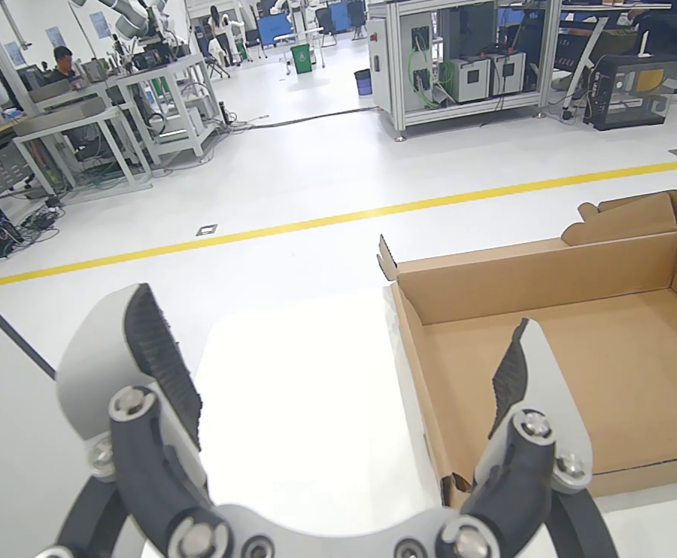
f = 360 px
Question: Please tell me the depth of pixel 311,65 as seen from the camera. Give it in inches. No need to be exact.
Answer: Looks like 238 inches.

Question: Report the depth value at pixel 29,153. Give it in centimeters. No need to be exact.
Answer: Depth: 309 centimeters.

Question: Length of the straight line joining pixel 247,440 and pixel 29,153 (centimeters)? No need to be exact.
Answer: Roughly 404 centimeters in a straight line.

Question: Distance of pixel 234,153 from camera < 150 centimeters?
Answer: No

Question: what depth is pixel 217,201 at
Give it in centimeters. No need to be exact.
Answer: Close to 267 centimeters.

